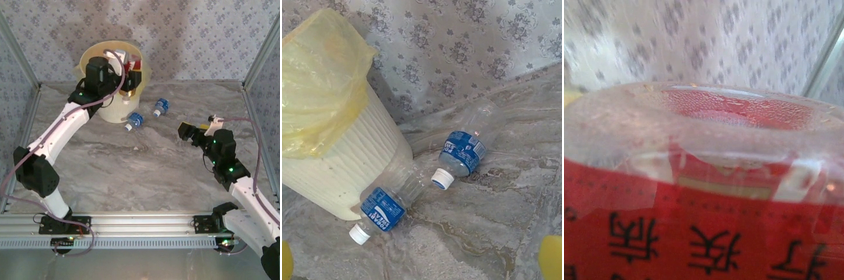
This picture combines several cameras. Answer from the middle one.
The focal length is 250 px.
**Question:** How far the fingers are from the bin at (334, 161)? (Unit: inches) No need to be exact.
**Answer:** 12 in

